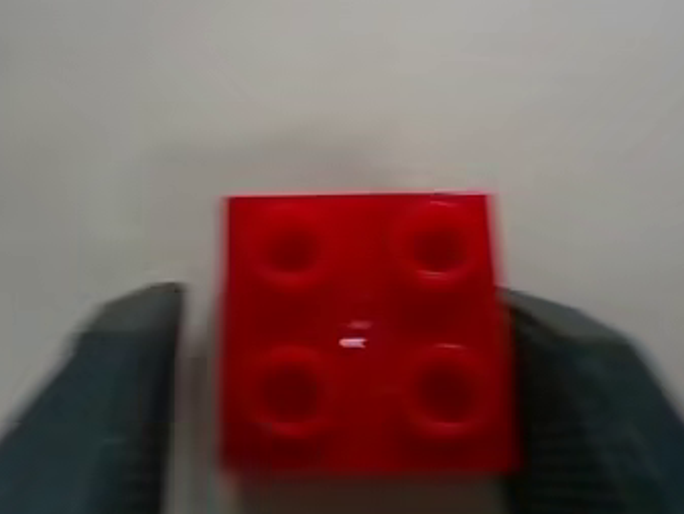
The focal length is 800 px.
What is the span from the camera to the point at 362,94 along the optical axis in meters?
0.114

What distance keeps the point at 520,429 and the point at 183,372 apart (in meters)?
0.041

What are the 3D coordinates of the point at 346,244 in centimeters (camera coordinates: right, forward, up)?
(0.0, 8.8, 0.1)

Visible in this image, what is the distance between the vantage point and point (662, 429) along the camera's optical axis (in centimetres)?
7.2

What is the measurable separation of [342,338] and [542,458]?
24mm

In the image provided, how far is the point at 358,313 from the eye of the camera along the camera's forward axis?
8.5 cm

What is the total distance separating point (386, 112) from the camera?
113mm

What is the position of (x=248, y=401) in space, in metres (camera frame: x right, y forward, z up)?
(-0.010, 0.086, -0.016)

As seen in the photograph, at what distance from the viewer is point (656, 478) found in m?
0.067

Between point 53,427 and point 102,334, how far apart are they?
1.4 cm

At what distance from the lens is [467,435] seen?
0.278 feet

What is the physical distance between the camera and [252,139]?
0.112 meters

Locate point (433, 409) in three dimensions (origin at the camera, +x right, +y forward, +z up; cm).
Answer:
(1.0, 8.6, -1.6)

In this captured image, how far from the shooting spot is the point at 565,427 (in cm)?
7.7

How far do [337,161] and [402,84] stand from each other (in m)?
0.015

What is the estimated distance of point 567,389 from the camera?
0.253 ft

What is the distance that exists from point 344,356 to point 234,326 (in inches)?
0.49
